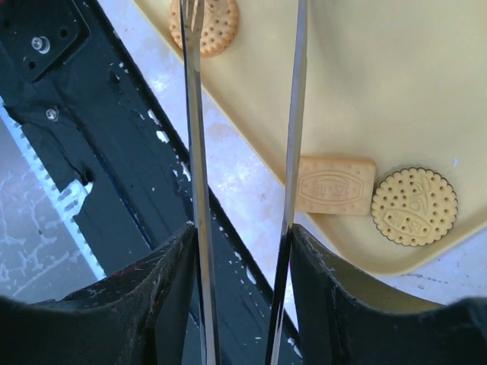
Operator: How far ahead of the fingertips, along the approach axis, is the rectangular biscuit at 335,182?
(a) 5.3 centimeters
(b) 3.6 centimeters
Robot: a
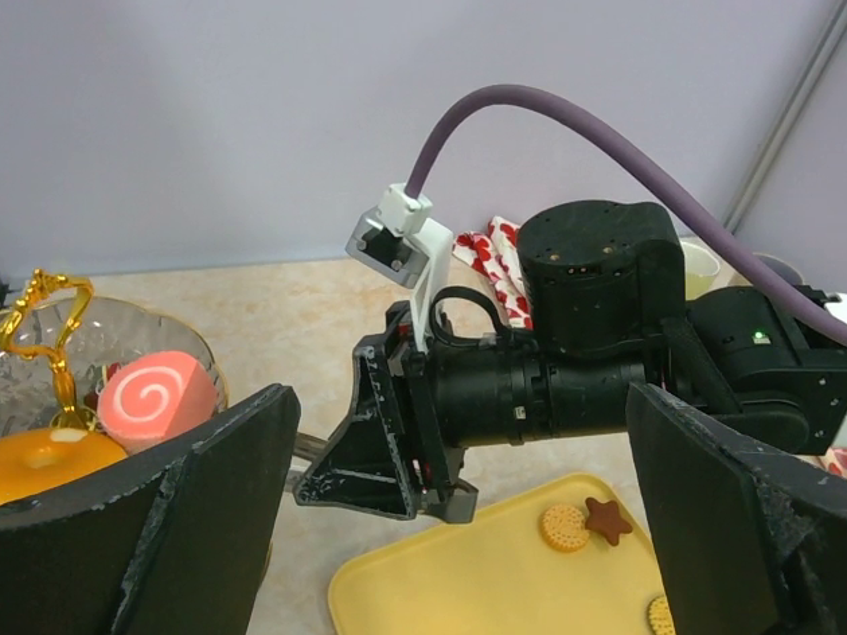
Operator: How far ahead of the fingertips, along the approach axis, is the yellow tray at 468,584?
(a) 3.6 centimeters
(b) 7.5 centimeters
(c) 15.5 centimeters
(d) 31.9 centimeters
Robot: b
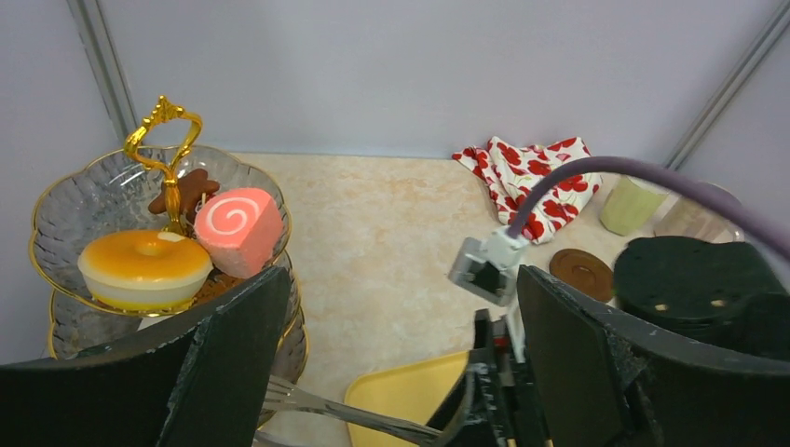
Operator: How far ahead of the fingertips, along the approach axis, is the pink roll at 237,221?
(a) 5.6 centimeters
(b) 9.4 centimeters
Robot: b
